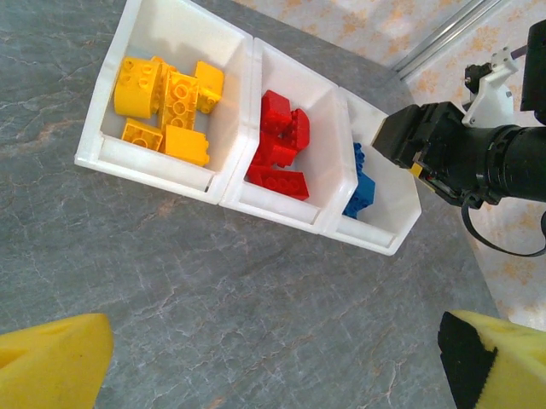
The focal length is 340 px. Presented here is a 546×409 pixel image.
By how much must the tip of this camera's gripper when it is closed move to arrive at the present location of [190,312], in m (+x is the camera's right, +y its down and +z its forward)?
(-0.067, 0.056, 0.189)

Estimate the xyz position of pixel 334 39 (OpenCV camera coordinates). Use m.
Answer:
(0.131, -0.329, 0.661)

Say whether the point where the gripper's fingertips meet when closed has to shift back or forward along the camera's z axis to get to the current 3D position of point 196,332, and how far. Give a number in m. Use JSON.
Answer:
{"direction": "forward", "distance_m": 0.185}

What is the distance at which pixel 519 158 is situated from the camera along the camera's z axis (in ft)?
0.807

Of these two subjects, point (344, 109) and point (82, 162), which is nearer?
point (82, 162)

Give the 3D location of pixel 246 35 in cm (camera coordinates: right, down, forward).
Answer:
(-2.3, -17.8, 34.9)

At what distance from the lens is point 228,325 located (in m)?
0.296

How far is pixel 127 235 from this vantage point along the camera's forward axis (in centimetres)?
27.8

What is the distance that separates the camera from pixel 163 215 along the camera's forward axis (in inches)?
11.96

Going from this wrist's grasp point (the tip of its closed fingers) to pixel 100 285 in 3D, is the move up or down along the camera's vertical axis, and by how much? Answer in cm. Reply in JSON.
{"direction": "down", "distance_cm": 2.6}

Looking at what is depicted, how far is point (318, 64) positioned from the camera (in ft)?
1.868

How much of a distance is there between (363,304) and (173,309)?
0.229m

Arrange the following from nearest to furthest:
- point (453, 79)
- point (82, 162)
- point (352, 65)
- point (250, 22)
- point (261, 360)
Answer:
point (82, 162), point (261, 360), point (250, 22), point (352, 65), point (453, 79)

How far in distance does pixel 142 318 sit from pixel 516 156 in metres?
0.310

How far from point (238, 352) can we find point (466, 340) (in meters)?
0.244

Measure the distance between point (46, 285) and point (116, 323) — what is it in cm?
5.5

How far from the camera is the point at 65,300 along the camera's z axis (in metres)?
0.237

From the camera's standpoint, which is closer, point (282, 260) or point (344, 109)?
point (282, 260)

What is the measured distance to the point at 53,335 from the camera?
79mm

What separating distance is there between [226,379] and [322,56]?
0.527 metres

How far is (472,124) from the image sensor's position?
0.307 m

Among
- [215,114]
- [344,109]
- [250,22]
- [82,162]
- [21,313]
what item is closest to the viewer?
[21,313]

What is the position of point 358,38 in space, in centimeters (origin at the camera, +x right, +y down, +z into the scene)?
(18.2, -33.8, 67.5)

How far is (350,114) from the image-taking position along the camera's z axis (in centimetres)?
43.6

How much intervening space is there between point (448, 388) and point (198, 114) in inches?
17.89

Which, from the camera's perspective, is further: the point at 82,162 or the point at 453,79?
the point at 453,79

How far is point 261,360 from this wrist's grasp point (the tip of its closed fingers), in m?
0.232
